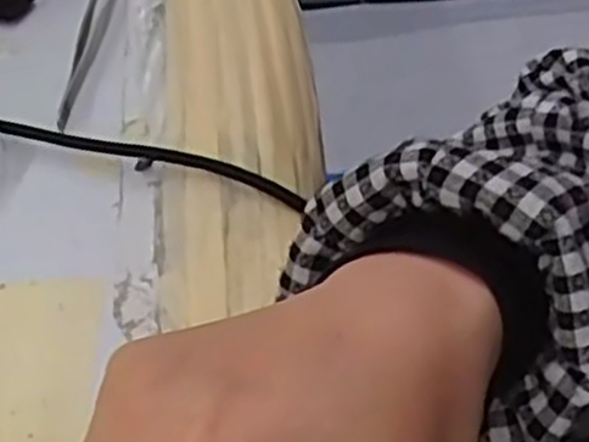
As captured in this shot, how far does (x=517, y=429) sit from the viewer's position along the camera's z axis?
247mm

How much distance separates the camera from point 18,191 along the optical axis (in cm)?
36.2

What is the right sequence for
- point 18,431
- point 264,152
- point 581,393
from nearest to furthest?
point 581,393, point 18,431, point 264,152

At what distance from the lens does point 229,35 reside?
43.3cm

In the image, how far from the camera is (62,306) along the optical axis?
319 mm

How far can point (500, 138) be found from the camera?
331 millimetres

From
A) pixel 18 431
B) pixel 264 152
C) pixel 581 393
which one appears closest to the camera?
pixel 581 393

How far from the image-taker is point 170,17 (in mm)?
451

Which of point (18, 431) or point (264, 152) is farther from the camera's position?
point (264, 152)

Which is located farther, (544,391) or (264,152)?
(264,152)

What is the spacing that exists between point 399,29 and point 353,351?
1.893 ft

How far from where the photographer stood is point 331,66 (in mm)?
708

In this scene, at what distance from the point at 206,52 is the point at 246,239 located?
0.114 m

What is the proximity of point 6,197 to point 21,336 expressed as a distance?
0.074 m

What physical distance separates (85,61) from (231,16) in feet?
0.250

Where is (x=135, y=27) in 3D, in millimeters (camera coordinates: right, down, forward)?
(-79, -95, 448)

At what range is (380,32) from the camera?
738 millimetres

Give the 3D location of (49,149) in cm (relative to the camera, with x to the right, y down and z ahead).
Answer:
(-10.4, -3.1, 37.5)

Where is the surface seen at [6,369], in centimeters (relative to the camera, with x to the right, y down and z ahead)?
(-9.9, 5.1, 29.9)

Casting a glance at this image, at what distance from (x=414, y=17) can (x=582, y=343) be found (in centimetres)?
55.8

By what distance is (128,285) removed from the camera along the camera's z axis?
1.080 feet

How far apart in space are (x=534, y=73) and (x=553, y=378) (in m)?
0.167
